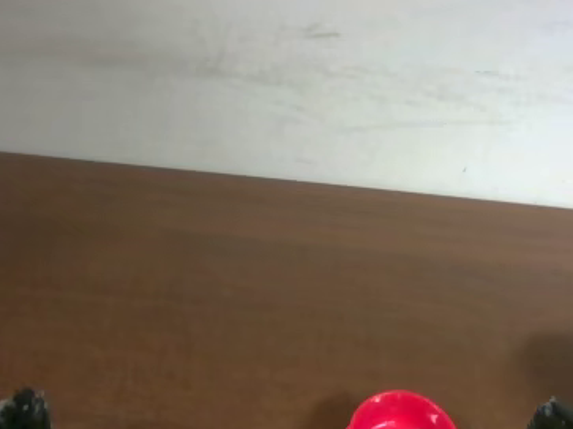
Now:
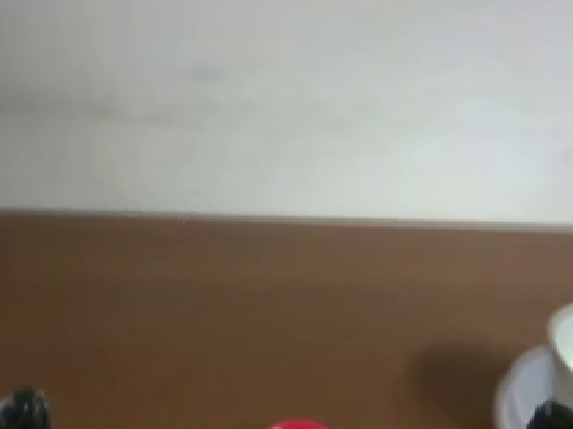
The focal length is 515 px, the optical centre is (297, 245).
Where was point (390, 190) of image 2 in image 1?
[505, 166]
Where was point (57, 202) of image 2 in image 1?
[165, 160]
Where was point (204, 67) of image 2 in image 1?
[318, 27]
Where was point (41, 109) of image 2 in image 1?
[157, 67]
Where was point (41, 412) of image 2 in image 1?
on the gripper
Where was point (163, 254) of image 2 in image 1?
[264, 216]
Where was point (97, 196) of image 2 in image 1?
[202, 156]
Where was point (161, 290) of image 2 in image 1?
[262, 250]
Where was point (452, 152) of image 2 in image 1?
out of view
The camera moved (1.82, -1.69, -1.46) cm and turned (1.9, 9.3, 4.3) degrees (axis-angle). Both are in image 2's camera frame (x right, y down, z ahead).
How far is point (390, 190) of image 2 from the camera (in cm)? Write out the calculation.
Same point in image 1: (505, 166)
Lens distortion: small
With the camera's turn undone = (505, 166) rotated by (-1.9, -9.3, -4.3) degrees = (407, 175)
Shift in x = 407 - 390 = 17 px
Pixels from centre = 407 - 297 = 110 px
Depth = (focal length · move right - pixels from centre · move ahead) / shift = (515 · 1.82 - 110 · (-1.46)) / 17 = (937.3 - (-160.6)) / 17 = 1097.9 / 17 = 64.6 cm
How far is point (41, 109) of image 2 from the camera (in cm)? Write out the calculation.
Same point in image 1: (157, 67)
Lens distortion: small
With the camera's turn undone = (157, 67) rotated by (-1.9, -9.3, -4.3) degrees = (51, 90)
Shift in y = 90 - 109 = -19 px
Pixels from centre = 90 - 245 = -155 px
Depth = (focal length · move down - pixels from centre · move ahead) / shift = (515 · (-1.69) - (-155) · (-1.46)) / (-19) = (-870.35 - 226.3) / (-19) = -1096.65 / (-19) = 57.7 cm
